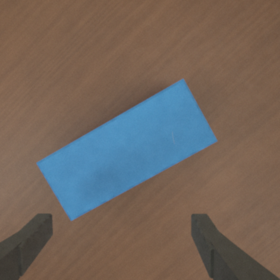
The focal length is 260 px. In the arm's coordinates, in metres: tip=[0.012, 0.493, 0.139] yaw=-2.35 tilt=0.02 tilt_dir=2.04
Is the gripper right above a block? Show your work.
Block: at (127, 150)
Going straight down, the gripper lands at: (128, 185)
Gap right in the picture ≈ 0.003 m
Gap up in the picture ≈ 0.034 m
Picture right, in the arm's axes = (cos(yaw), sin(yaw)) = (cos(-2.35), sin(-2.35)) = (-0.703, -0.711)
Picture up, in the arm's axes = (-sin(yaw), cos(yaw)) = (0.711, -0.703)
Move = gap right × picture right + gap up × picture up = 0.003 × (-0.703, -0.711) + 0.034 × (0.711, -0.703) = (0.022, -0.026) m
New position = tip + move = (0.012, 0.493) + (0.022, -0.026) = (0.034, 0.467) m
Distance to move = √(0.022² + (-0.026)²) = 0.034 m
Lined up (within 0.02 m)? 0.034 ≥ 0.02, so no
